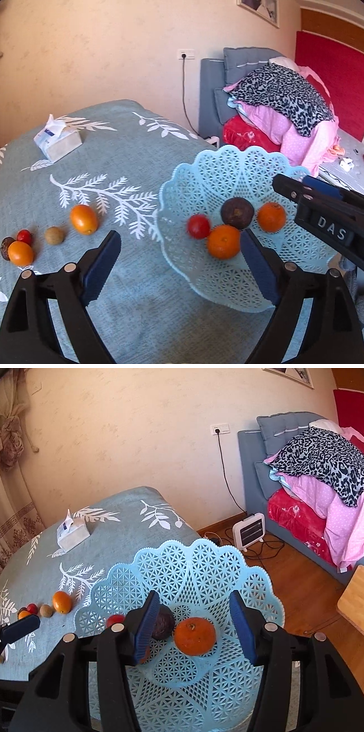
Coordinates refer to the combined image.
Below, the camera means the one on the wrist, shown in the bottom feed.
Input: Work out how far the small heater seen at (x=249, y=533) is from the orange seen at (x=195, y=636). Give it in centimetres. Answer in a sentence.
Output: The direct distance between the small heater seen at (x=249, y=533) and the orange seen at (x=195, y=636) works out to 125.0 centimetres.
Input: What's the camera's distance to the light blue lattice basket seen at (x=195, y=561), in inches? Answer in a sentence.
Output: The distance between the lens and the light blue lattice basket seen at (x=195, y=561) is 8.2 inches.
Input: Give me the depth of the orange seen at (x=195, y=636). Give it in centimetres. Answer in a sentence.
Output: The orange seen at (x=195, y=636) lies at roughly 13.8 centimetres from the camera.
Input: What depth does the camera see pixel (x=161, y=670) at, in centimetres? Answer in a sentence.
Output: Measured from the camera, pixel (x=161, y=670) is 14.7 centimetres away.
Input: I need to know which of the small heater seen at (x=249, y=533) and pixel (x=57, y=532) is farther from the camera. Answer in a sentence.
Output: Looking at the small heater seen at (x=249, y=533) and pixel (x=57, y=532), the one further back is the small heater seen at (x=249, y=533).
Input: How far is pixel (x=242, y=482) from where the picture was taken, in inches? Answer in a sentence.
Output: In camera coordinates, pixel (x=242, y=482) has a depth of 57.2 inches.
